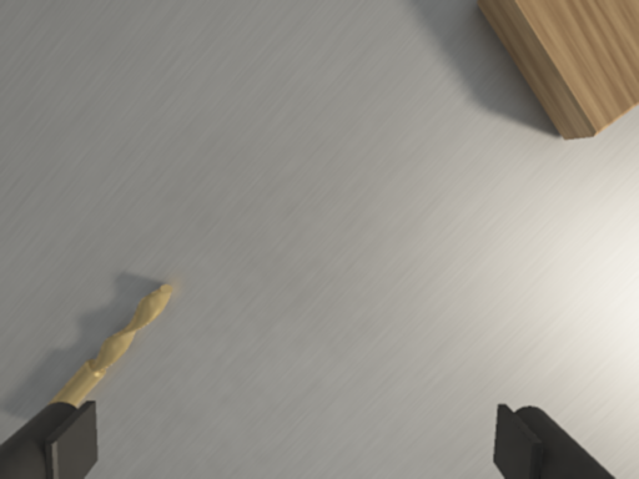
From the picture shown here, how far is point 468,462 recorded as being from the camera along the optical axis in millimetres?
200

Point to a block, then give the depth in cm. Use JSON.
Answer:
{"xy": [573, 58], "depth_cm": 15.1}

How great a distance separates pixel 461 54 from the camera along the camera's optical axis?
6.68 inches

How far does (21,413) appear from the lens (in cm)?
19.0

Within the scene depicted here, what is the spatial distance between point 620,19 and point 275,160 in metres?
0.13

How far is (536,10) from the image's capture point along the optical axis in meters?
0.15

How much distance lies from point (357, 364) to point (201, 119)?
0.408 ft

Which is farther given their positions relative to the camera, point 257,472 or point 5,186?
point 257,472

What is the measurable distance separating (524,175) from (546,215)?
20mm

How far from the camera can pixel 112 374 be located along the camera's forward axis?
188 mm

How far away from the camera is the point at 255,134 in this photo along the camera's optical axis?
0.567 ft

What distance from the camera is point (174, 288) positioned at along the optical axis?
0.599ft

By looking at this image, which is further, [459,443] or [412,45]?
[459,443]

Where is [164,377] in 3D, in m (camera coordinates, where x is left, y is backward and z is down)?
(0.069, -0.189, 0.061)

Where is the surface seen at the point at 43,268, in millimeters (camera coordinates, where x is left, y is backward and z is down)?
(117, -180, 12)

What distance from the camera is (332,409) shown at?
19.3 cm

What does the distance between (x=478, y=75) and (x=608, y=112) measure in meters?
0.05
